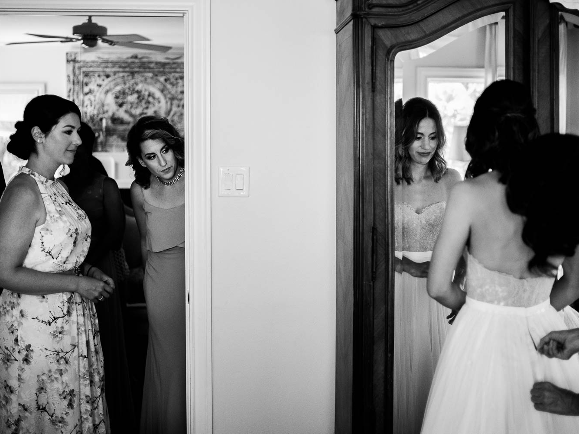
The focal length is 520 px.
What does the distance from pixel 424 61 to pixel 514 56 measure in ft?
1.00

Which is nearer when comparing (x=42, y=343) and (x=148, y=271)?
(x=42, y=343)

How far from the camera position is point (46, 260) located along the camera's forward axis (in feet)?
6.20

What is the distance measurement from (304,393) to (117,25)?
4.06 m

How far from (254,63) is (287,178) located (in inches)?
18.4

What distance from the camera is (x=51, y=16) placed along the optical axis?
4.55 m

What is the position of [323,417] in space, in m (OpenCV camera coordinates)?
(0.14, 0.81, 2.08)

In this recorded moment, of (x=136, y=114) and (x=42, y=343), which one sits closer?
(x=42, y=343)

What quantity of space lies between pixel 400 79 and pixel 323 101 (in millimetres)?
443

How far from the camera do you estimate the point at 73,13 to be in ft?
6.79

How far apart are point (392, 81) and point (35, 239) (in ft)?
4.48

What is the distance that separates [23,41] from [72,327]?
428 cm

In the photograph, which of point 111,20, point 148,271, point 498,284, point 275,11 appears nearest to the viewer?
point 498,284

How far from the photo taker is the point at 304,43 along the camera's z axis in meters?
2.03

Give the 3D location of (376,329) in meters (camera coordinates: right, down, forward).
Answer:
(0.29, 0.37, 1.70)

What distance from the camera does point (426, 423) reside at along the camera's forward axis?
1394 mm

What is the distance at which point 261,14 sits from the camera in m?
2.01

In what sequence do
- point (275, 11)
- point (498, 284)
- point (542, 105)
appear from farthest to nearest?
point (275, 11), point (542, 105), point (498, 284)

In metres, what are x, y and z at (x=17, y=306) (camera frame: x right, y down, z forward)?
(-0.98, 0.32, 1.87)

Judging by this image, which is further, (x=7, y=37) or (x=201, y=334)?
(x=7, y=37)

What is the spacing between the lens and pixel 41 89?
17.2 feet

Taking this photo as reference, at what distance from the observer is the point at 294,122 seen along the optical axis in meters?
2.04

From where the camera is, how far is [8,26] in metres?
4.90
